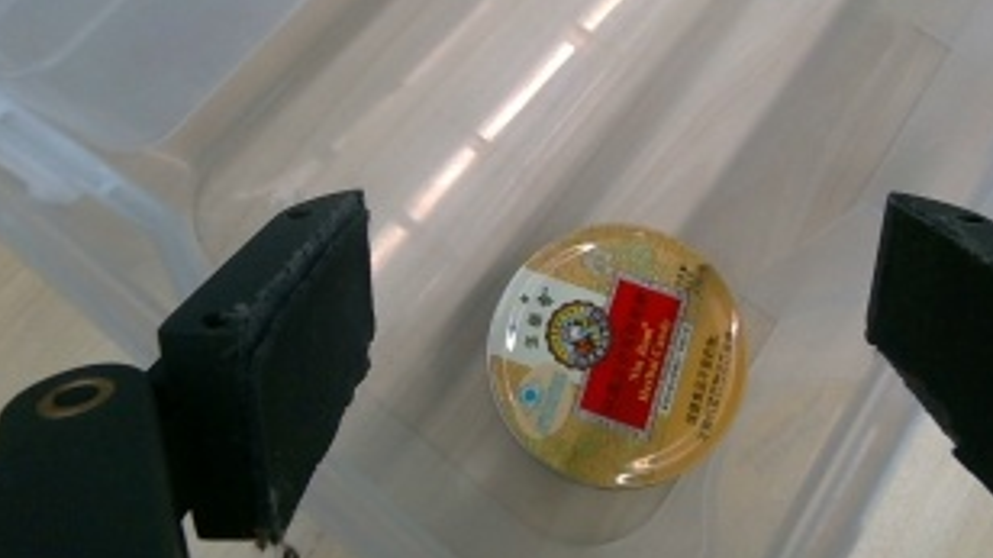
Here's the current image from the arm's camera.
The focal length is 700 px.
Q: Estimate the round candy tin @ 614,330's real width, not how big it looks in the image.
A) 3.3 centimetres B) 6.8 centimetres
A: B)
